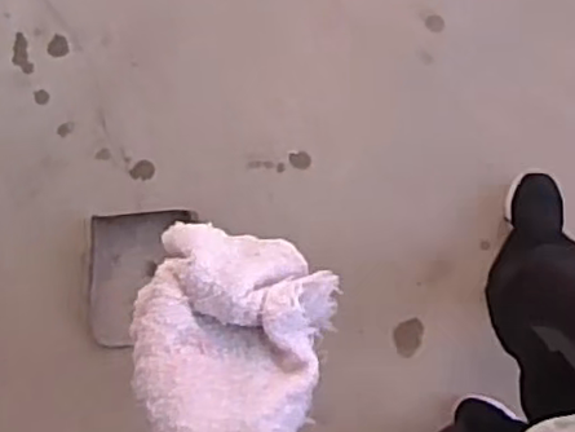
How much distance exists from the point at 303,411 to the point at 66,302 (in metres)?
1.136

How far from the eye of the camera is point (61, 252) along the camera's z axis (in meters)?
1.559

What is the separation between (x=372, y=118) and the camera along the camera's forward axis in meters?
1.475

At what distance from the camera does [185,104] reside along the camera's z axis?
1.542m

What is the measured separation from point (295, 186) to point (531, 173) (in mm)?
422

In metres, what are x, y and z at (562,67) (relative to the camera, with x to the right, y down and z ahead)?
(0.482, -0.259, 1.388)

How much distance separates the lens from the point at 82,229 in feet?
5.098

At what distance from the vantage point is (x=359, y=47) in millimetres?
1484

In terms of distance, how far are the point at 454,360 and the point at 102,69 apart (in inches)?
33.76

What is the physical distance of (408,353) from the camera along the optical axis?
1.436 meters

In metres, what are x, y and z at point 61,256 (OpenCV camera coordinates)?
(-0.429, 0.077, 1.557)

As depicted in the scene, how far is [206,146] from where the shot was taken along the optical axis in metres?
1.533

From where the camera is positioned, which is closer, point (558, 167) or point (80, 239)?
point (558, 167)

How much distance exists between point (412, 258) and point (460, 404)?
267 mm

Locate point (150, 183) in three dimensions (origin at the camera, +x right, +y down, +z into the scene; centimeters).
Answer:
(-25.9, -6.3, 154.7)

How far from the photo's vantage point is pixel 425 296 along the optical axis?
142.8 cm

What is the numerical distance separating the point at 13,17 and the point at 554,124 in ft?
3.489

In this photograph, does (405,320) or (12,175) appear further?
(12,175)

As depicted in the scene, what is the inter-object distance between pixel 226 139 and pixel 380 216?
32.7 cm

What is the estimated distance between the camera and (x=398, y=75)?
1469mm

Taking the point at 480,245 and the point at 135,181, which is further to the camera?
the point at 135,181
